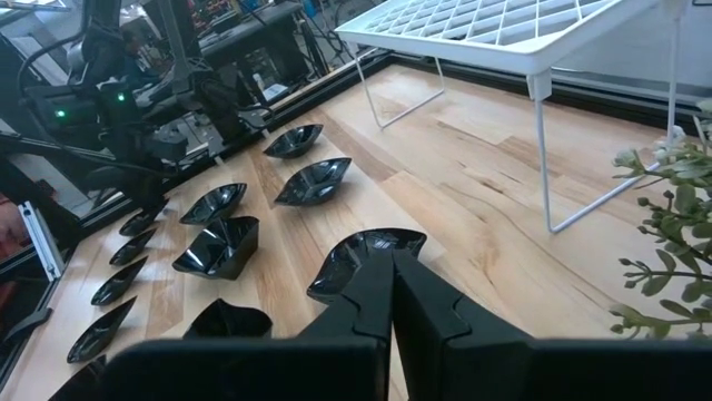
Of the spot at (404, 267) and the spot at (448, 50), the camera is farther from the spot at (448, 50).
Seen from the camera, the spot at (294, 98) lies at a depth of 81 cm.
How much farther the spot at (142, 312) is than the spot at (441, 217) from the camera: 10 cm.
